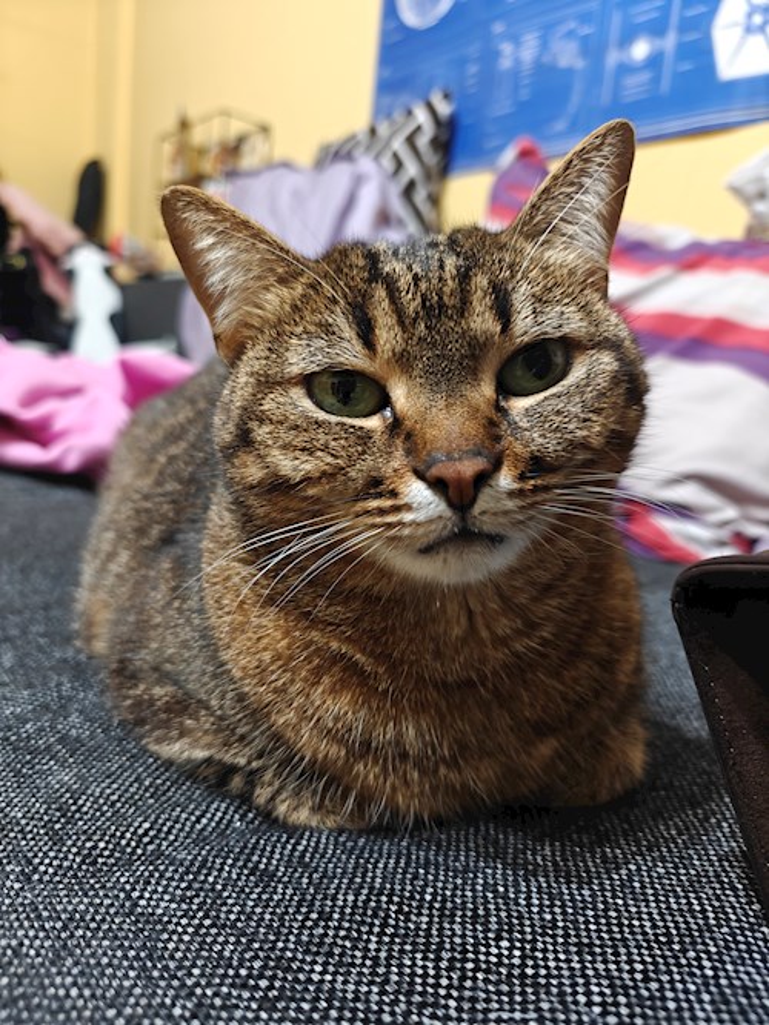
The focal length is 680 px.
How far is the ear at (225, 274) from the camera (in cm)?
21.6
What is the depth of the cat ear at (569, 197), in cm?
22.6
